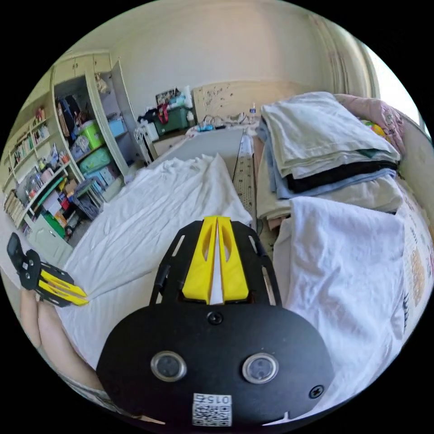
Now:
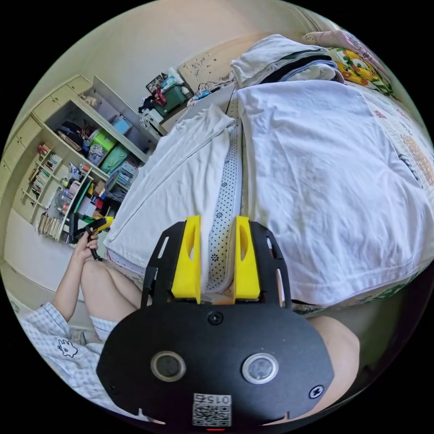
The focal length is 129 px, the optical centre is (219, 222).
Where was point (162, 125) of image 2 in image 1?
[155, 145]
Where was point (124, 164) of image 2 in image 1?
[103, 170]
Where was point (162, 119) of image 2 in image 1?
[157, 138]
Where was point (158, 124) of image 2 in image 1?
[151, 142]
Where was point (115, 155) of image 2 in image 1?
[98, 157]
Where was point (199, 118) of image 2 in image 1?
[195, 168]
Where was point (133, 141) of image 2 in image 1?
[121, 149]
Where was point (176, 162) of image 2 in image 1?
[146, 259]
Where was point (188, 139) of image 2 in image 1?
[171, 208]
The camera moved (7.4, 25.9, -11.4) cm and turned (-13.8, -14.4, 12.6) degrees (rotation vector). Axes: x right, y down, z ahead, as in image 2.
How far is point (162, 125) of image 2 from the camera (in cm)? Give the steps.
Same point in image 1: (155, 145)
Lens distortion: too large to triangulate
Depth ~ 183.9 cm
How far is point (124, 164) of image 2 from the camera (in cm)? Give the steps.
Same point in image 1: (103, 170)
Lens distortion: too large to triangulate
Depth ~ 229.4 cm
